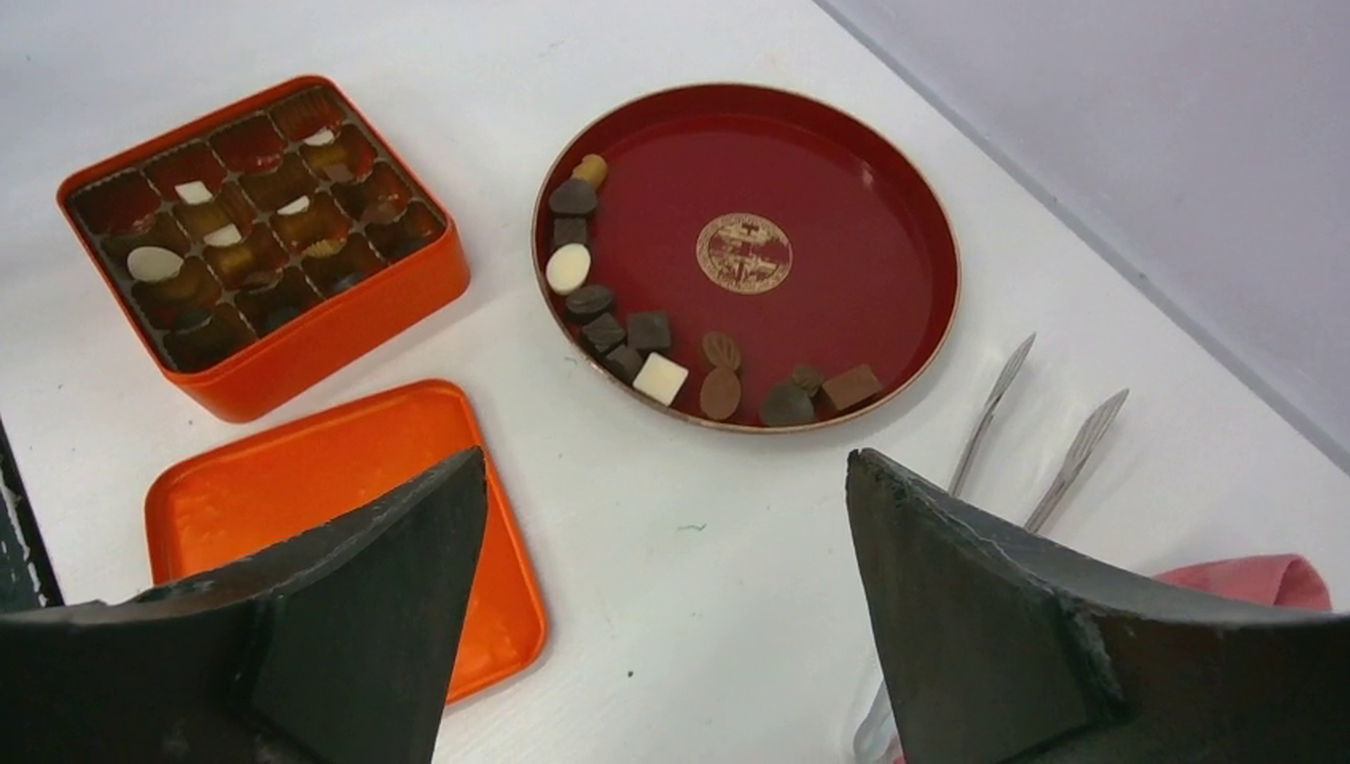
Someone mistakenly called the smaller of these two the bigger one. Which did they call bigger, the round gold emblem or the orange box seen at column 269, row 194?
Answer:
the round gold emblem
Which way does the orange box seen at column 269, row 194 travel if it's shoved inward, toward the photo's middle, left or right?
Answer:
right
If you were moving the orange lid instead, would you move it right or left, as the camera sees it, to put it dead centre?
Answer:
right
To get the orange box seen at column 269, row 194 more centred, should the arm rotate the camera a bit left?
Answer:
yes
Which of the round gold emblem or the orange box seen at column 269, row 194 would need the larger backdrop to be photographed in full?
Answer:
the orange box
